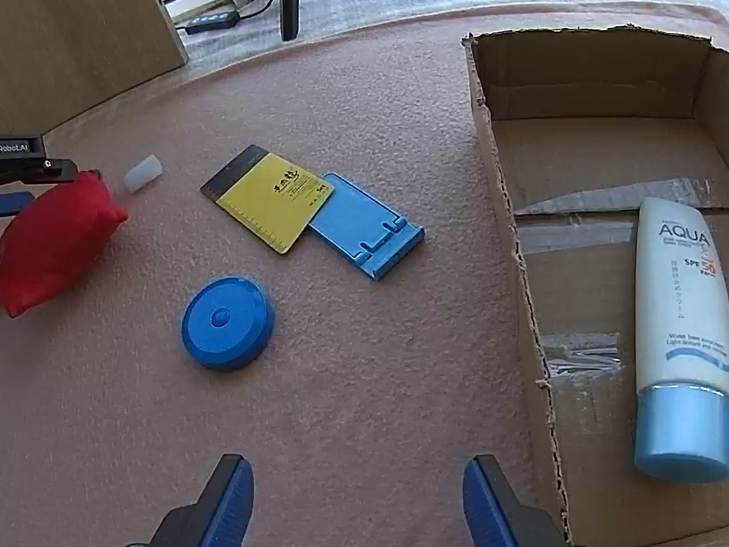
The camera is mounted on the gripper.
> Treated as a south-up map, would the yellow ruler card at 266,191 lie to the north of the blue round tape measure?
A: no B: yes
A
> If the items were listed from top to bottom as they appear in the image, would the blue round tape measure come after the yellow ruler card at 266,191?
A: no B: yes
B
